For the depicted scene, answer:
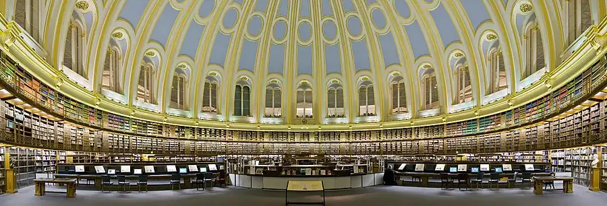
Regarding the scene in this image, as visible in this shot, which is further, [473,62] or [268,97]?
[268,97]

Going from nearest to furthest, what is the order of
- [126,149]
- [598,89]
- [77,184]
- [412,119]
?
[598,89] < [77,184] < [126,149] < [412,119]

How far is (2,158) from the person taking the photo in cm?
1379

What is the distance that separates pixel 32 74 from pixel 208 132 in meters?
15.5

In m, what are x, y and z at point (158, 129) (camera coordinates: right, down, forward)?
(-8.78, 1.62, 27.50)

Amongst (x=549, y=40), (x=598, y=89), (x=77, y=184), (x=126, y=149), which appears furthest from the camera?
(x=126, y=149)

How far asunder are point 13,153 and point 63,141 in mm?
3793

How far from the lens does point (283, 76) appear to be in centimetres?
3222

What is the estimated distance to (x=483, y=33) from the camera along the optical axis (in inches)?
924

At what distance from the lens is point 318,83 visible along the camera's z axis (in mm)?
32219

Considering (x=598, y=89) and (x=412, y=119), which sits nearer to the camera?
(x=598, y=89)

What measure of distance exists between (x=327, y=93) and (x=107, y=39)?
1595 cm

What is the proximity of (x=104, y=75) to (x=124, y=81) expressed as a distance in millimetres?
1556

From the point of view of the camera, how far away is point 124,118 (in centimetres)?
2442

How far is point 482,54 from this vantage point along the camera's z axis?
2453 centimetres

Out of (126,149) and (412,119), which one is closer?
(126,149)

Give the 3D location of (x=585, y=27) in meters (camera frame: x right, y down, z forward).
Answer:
(9.60, -2.56, 15.41)

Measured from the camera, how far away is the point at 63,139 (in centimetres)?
1859

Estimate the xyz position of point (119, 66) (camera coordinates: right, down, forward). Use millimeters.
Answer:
(-9909, -1938, 24344)

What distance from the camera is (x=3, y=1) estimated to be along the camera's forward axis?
1330cm

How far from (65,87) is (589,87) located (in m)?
18.8

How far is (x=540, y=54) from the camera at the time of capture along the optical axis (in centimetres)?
1973

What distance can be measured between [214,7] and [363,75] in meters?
11.5
